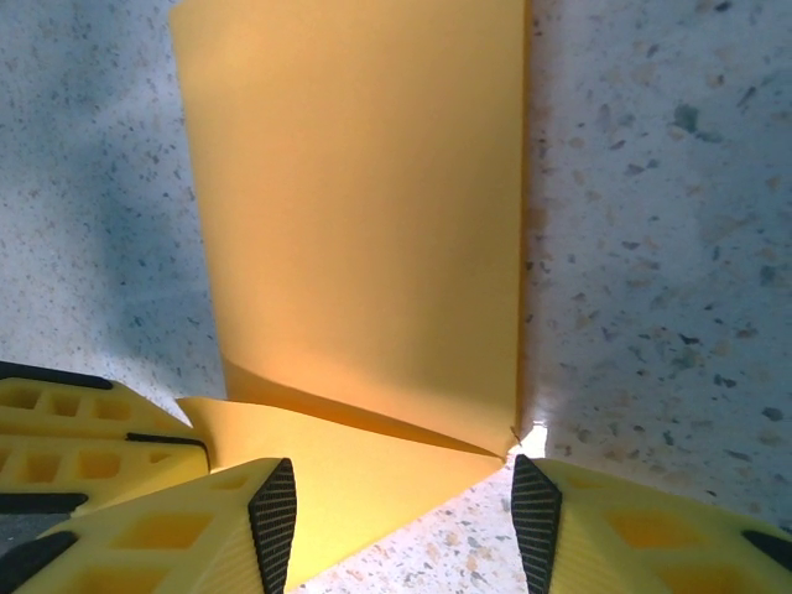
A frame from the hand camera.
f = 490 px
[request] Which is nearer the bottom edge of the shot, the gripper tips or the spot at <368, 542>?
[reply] The spot at <368, 542>.
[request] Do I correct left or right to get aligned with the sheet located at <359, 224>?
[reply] Left.
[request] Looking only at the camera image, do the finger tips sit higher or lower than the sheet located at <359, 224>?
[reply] Lower.
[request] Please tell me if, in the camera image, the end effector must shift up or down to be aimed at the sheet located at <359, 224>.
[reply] Up.
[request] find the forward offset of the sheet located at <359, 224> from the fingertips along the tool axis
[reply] 4 centimetres.
